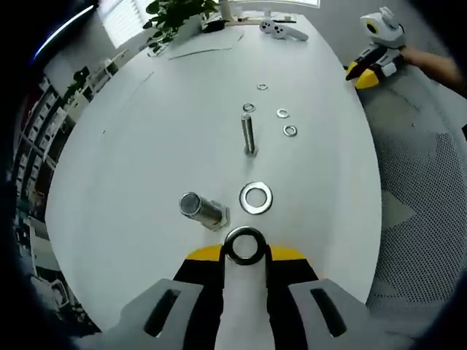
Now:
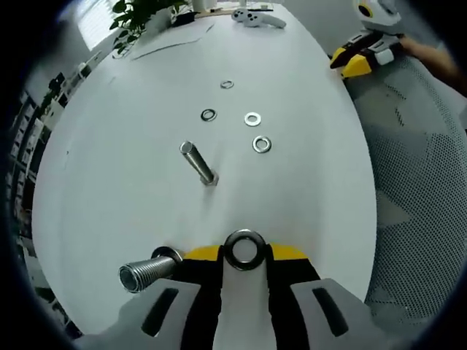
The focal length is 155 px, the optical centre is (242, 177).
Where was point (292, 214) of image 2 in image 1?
[313, 182]
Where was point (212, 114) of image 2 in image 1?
[252, 107]
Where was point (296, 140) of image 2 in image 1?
[316, 130]
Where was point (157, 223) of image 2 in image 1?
[201, 184]
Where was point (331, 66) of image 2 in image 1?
[347, 78]
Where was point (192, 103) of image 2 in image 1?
[233, 98]
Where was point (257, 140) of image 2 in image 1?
[287, 127]
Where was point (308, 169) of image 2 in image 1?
[325, 151]
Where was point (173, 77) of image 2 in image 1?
[214, 77]
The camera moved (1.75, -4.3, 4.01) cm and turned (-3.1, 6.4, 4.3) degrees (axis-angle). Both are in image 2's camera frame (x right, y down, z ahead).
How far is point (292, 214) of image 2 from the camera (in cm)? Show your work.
Same point in image 1: (313, 182)
Lens distortion: too large to triangulate
Depth by eye ≈ 13.4 cm
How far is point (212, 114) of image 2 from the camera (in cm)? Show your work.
Same point in image 1: (252, 107)
Lens distortion: too large to triangulate
Depth by eye ≈ 17.5 cm
